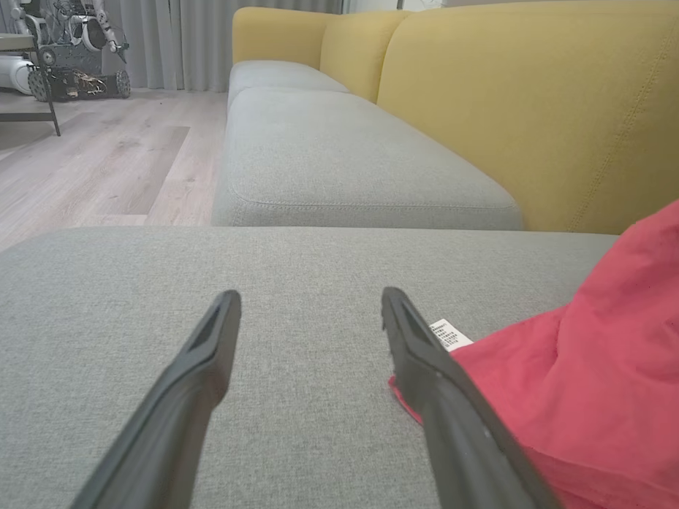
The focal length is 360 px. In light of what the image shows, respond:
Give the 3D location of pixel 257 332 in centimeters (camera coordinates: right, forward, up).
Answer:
(-5.9, 25.0, -5.6)

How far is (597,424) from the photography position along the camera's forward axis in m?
0.197

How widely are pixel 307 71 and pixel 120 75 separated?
5.454 feet

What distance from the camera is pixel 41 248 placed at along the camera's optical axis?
0.331m

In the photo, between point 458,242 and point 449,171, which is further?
point 449,171

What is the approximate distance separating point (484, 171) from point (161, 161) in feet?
4.518

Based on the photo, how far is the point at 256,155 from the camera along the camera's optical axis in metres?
0.677

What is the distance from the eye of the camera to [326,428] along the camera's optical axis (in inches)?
7.72

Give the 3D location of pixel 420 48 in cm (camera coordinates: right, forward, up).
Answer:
(25.6, 117.5, 65.7)

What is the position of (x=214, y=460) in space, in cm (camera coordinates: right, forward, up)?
(-6.4, 17.3, -10.6)

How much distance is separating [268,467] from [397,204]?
0.492 meters

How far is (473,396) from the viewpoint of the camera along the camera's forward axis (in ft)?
0.233

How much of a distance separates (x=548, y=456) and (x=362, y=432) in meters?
0.093

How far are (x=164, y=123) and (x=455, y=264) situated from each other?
2.301 m

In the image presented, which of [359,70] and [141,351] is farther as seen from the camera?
[359,70]

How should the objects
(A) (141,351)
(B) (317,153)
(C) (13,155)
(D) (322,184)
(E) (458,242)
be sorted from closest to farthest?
(A) (141,351), (E) (458,242), (D) (322,184), (B) (317,153), (C) (13,155)

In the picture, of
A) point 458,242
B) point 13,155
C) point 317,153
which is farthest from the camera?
point 13,155

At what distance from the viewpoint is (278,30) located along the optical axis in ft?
8.051

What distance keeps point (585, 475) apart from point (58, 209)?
1.423 metres

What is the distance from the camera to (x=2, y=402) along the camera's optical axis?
0.183m

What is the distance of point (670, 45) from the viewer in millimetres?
536

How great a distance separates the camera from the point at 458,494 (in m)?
0.062

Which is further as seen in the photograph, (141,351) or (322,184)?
(322,184)
